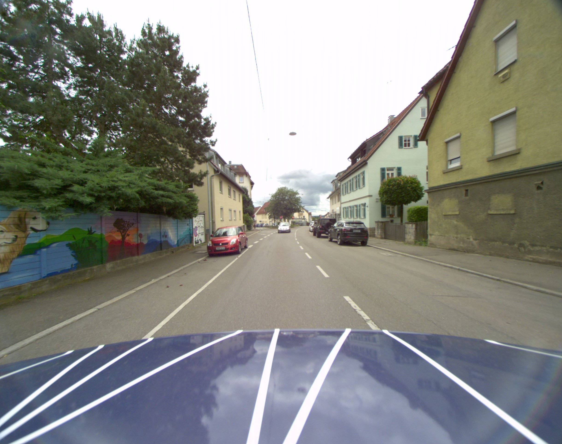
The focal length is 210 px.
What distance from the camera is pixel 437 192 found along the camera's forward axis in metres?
10.8

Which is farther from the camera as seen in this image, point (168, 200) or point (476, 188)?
point (476, 188)

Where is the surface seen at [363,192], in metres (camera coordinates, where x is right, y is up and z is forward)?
(7.88, 2.77, 20.28)

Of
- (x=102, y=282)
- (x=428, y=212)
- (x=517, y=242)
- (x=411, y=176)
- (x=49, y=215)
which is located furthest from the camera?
(x=411, y=176)

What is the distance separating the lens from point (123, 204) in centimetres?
664

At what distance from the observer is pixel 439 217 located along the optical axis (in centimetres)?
1075

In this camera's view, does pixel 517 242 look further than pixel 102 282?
Yes

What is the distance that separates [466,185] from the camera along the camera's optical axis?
30.0 ft

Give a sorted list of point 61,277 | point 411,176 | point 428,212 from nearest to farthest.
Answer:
point 61,277, point 428,212, point 411,176

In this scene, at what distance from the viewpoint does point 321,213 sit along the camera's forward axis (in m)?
63.6

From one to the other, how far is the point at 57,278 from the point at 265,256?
23.3 feet

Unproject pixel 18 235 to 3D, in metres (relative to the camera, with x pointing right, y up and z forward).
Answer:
(-5.90, -0.30, 4.62)

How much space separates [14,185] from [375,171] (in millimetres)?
20525

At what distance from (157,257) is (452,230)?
14.0 m

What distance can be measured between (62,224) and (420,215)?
15887mm

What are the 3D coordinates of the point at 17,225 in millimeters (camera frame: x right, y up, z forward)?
(-5896, -90, 4609)

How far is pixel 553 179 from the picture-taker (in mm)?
6377

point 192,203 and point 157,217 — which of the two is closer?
point 192,203

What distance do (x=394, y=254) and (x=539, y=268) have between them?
4554 millimetres

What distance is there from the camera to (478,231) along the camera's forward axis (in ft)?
28.5

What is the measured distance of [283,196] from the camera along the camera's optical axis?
52714 mm

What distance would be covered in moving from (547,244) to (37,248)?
552 inches

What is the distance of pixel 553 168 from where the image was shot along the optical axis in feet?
20.9
